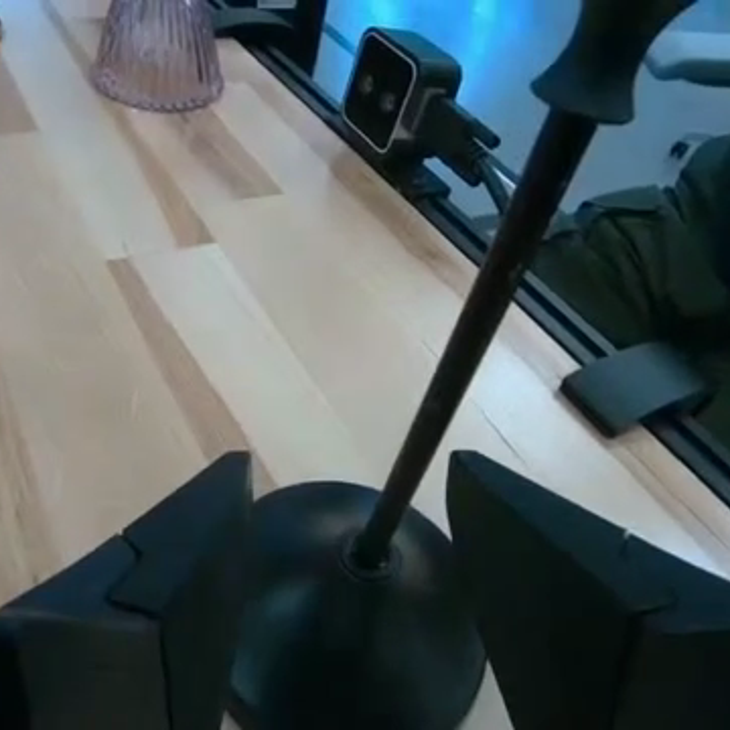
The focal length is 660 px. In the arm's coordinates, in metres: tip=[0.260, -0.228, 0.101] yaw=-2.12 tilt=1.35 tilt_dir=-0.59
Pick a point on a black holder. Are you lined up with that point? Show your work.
Black holder: pixel (359, 651)
Going straight down, the gripper lands at: (300, 679)
Gap right in the image ≈ 0.012 m
Gap up in the image ≈ 0.005 m
Image right, in the arm's axes = (cos(yaw), sin(yaw)) = (cos(-2.12), sin(-2.12)) = (-0.522, -0.853)
Image up, in the arm's axes = (-sin(yaw), cos(yaw)) = (0.853, -0.522)
Move = gap right × image right + gap up × image up = 0.012 × (-0.522, -0.853) + 0.005 × (0.853, -0.522) = (-0.002, -0.013) m
Goal = tip + move = (0.260, -0.228) + (-0.002, -0.013) = (0.258, -0.241) m
Length of the move = √((-0.002)² + (-0.013)²) = 0.013 m
Lined up (within 0.02 m)? 0.013 < 0.02, so yes
